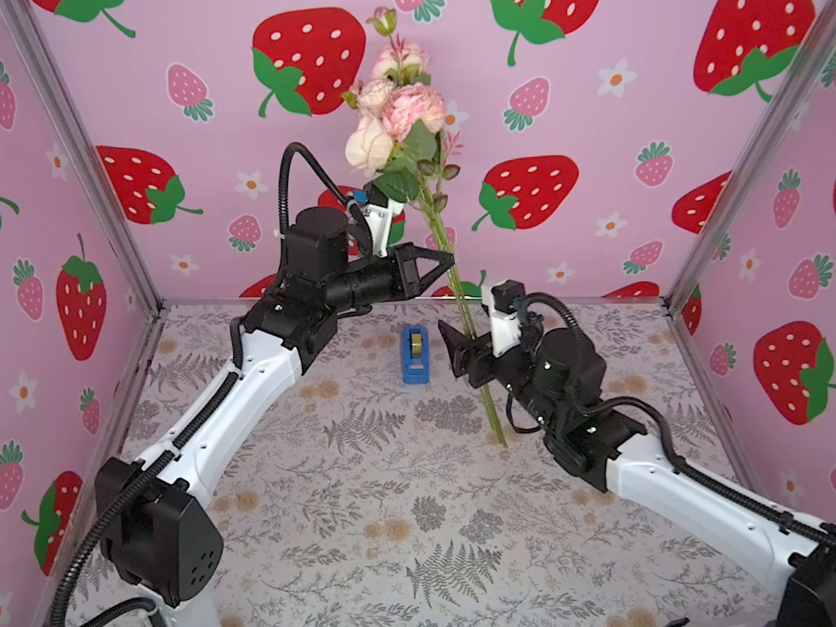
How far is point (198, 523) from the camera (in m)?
0.471
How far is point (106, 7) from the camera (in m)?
0.817
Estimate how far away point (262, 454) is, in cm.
99.3
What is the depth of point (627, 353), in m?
1.149
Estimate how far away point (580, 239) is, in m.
1.154
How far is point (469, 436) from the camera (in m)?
1.017
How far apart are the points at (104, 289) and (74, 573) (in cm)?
81.9
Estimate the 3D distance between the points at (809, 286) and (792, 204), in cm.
14.9
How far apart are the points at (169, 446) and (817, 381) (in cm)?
94.8
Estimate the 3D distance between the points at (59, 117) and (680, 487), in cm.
103.5
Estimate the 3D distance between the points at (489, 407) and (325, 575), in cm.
36.8
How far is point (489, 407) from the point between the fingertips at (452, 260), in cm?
22.4
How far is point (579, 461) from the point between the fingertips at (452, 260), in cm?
29.4
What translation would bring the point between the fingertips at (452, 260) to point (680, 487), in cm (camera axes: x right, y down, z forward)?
19.1, 24.8, -19.7
